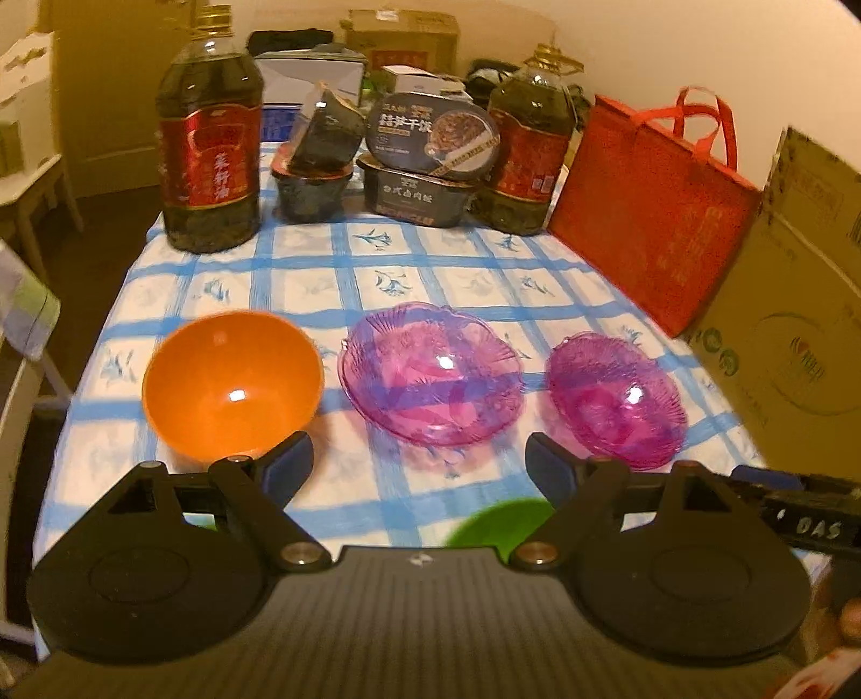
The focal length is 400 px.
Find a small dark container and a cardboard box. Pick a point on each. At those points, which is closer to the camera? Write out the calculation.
Small dark container: at (423, 200), depth ≈ 61.8 cm
Cardboard box: at (393, 37), depth ≈ 118.9 cm
Compare the depths: 61.8 < 118.9
Answer: small dark container
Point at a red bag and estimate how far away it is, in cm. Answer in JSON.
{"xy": [650, 209], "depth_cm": 53.7}
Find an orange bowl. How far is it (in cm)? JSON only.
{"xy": [234, 382], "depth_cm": 34.5}
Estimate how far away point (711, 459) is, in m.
0.395
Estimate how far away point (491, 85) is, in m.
1.293
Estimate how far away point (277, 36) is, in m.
1.183
